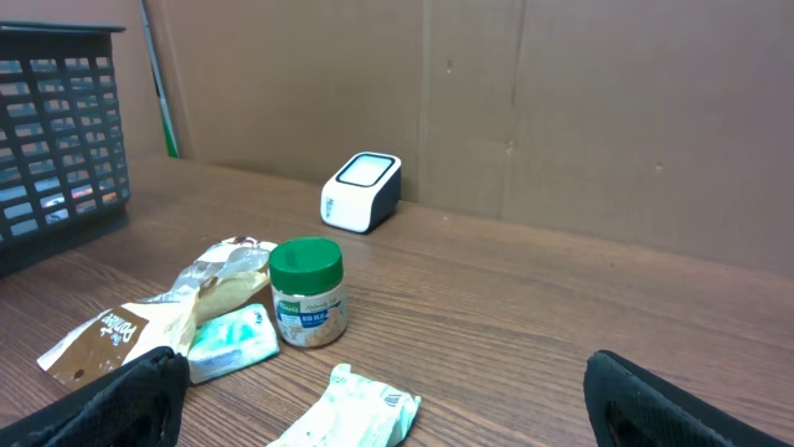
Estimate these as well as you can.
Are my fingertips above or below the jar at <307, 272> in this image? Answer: Below.
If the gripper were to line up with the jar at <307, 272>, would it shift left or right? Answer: Left.
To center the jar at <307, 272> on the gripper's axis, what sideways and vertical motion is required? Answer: Left by 7.4 cm, then down by 10.8 cm.
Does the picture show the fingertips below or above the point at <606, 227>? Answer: Below.
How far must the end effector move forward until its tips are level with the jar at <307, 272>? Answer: 21.8 cm.
